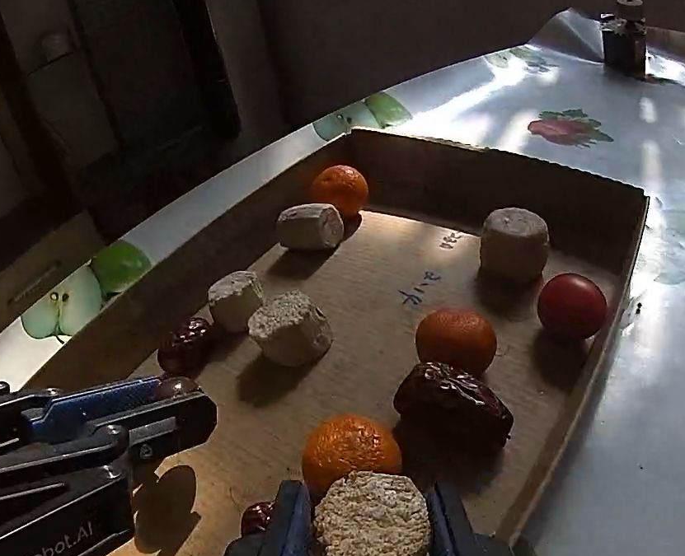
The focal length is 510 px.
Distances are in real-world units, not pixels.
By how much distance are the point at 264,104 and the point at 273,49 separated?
0.256 metres

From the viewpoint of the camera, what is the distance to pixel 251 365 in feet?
0.746

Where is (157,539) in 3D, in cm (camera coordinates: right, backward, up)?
(-7.2, -16.4, -9.6)

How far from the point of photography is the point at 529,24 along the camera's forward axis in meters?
1.182

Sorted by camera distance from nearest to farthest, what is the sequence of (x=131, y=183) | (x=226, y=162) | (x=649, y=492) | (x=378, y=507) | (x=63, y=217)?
(x=378, y=507), (x=649, y=492), (x=131, y=183), (x=63, y=217), (x=226, y=162)

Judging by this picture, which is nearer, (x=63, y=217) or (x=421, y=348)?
(x=421, y=348)

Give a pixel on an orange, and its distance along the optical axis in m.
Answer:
(352, 446), 0.154 m

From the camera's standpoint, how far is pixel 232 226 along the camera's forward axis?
283mm

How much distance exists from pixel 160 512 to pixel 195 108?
1.904 metres

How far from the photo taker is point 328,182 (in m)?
0.298

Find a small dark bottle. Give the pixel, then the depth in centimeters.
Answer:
[624,39], 48.7 centimeters

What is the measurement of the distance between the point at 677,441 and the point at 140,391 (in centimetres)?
21.0

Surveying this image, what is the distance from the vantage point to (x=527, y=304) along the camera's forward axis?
22.7 centimetres

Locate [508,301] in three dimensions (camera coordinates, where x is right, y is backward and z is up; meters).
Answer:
(0.078, -0.231, -0.010)

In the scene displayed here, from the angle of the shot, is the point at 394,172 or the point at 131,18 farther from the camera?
the point at 131,18

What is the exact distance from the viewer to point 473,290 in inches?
9.44

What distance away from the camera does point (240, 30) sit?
1695mm

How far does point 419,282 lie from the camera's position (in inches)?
9.90

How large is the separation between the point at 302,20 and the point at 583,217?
1780mm
